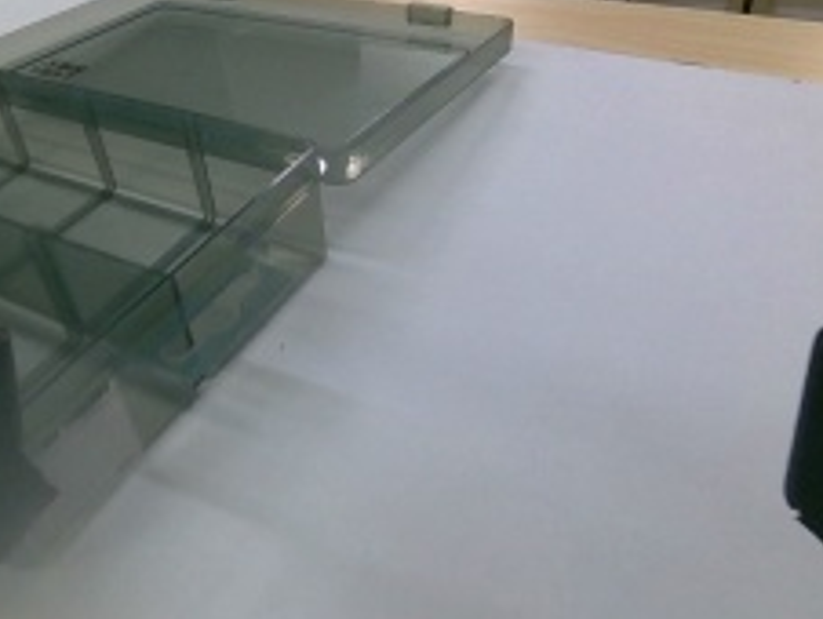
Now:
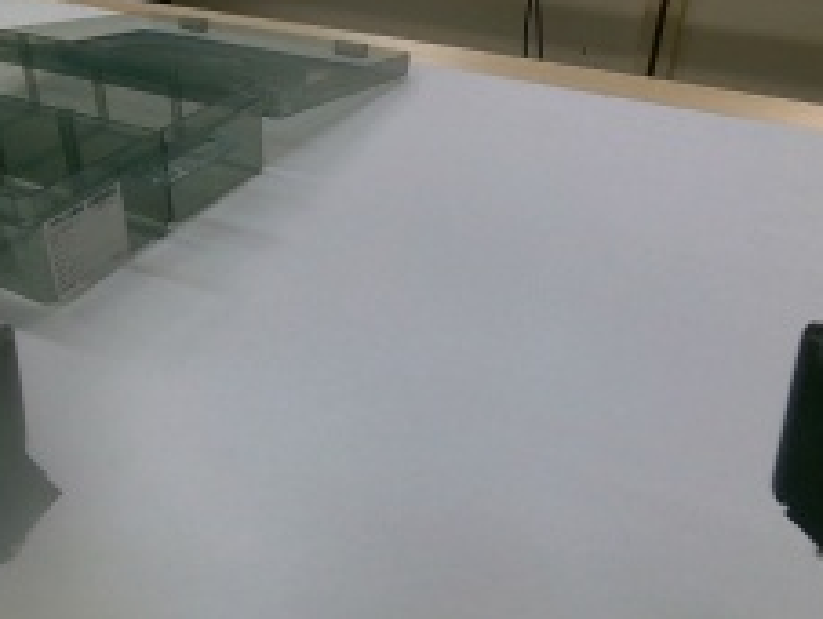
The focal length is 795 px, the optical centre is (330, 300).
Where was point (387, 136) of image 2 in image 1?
[498, 179]
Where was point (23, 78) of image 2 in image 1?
[2, 122]
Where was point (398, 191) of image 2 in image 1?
[528, 291]
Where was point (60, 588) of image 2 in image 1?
out of view
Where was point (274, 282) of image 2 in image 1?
[361, 503]
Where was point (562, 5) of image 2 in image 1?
out of view
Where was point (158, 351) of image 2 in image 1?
out of view
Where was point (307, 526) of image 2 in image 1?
out of view
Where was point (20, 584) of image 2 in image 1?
out of view
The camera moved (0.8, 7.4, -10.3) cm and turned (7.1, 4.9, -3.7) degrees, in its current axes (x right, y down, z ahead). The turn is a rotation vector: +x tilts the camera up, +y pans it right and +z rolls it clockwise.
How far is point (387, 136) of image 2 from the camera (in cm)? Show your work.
Match in image 1: (498, 179)
Lens distortion: small
Corrected for the turn = (498, 179) rotated by (-7.1, -4.9, 3.7) degrees = (431, 288)
Parallax in y = 288 − 136 = 152 px
Pixels from centre = 288 − 300 = -12 px
Depth = (focal length × move down − pixels from centre × move ahead) ÷ parallax = (795 × 7.4 − (-12) × (-10.3)) ÷ 152 = (5883 − 123.6) ÷ 152 = 5759.4 ÷ 152 = 37.9 cm
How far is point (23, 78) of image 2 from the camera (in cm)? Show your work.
Match in image 1: (2, 122)
Lens distortion: small
Corrected for the turn = (2, 122) rotated by (-7.1, -4.9, 3.7) degrees = (-63, 195)
Parallax in y = 195 − 78 = 117 px
Pixels from centre = 195 − 300 = -105 px
Depth = (focal length × move down − pixels from centre × move ahead) ÷ parallax = (795 × 7.4 − (-105) × (-10.3)) ÷ 117 = (5883 − 1081.5) ÷ 117 = 4801.5 ÷ 117 = 41.0 cm
